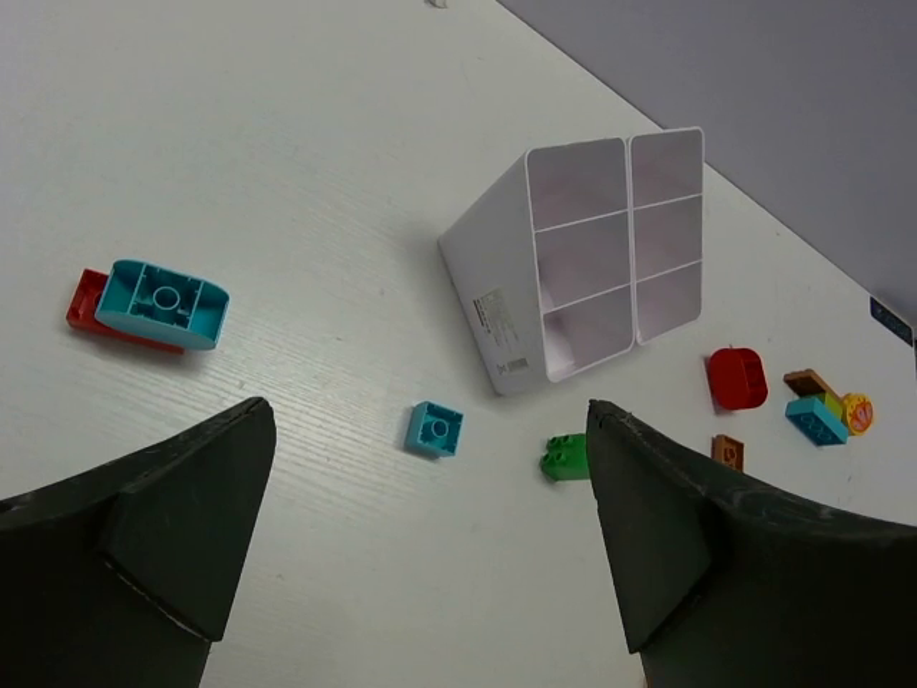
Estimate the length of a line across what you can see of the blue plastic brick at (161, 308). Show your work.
Physical span ≈ 4.1 cm
Endpoints: (153, 339), (172, 271)
Span in pixels = √((172 − 153)² + (339 − 271)²) = 71 px
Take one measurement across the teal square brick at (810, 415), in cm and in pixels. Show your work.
Physical span ≈ 6.7 cm
Endpoints: (795, 400), (837, 443)
Span in pixels = √((837 − 795)² + (443 − 400)²) = 60 px
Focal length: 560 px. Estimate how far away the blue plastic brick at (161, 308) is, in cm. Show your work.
Distance = focal length × physical span / span in pixels = 560 × 4.1 / 71 = 32.3 cm
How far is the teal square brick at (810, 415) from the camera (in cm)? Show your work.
Distance = focal length × physical span / span in pixels = 560 × 6.7 / 60 = 62.5 cm
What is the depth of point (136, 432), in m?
0.333
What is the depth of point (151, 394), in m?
0.341
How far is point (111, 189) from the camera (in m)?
0.357
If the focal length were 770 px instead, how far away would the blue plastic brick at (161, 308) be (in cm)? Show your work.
Distance = focal length × physical span / span in pixels = 770 × 4.1 / 71 = 44.5 cm
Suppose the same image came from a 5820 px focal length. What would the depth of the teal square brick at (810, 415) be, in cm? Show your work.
Distance = focal length × physical span / span in pixels = 5820 × 6.7 / 60 = 649.9 cm
